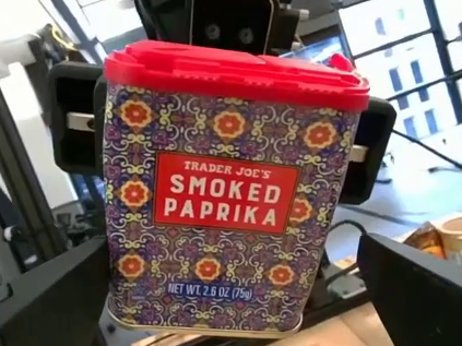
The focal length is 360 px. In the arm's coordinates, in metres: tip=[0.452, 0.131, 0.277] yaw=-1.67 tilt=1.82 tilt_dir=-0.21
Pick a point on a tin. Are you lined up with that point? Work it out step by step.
Tin: at (229, 186)
Spot straight below the gripper: (263, 298)
Error right in the picture ≈ 0.004 m
Error up in the picture ≈ -0.020 m (as if seen from straight overhead; perspective puts the point's pixel above the landing spot)
Picture right, in the arm's axes = (cos(yaw), sin(yaw)) = (cos(-1.67), sin(-1.67)) = (-0.099, -0.995)
Picture up, in the arm's axes = (-sin(yaw), cos(yaw)) = (0.995, -0.099)
Move = error right × picture right + error up × picture up = 0.004 × (-0.099, -0.995) + (-0.020) × (0.995, -0.099) = (-0.020, -0.002) m
Target = tip + move = (0.452, 0.131) + (-0.020, -0.002) = (0.432, 0.129) m
Length of the move = √((-0.020)² + (-0.002)²) = 0.02010 m
Lined up (within 0.02 m)? 0.02010 ≥ 0.02, so no
